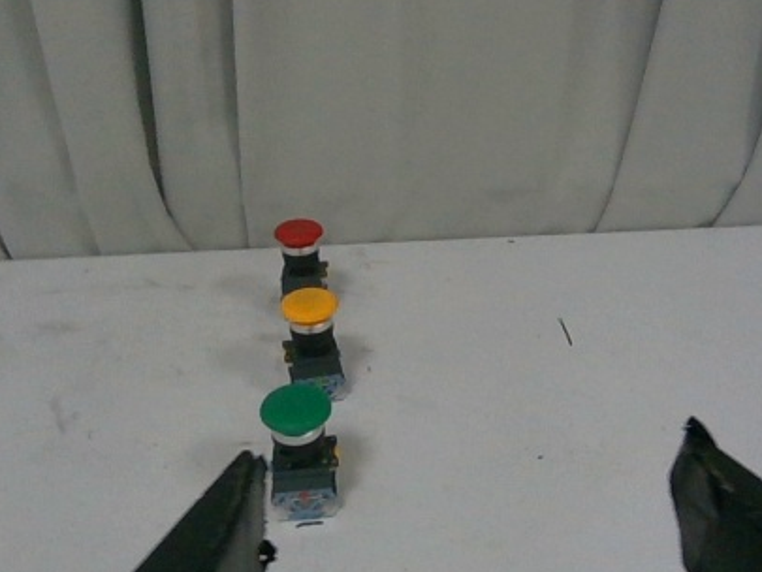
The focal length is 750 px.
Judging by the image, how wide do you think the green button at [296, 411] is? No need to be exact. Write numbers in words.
Thirty-seven millimetres
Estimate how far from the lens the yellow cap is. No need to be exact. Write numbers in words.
Four hundred eighty-six millimetres
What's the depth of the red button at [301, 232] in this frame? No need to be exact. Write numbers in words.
Five hundred eighty-three millimetres
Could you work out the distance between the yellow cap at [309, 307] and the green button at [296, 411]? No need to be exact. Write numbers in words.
One hundred four millimetres
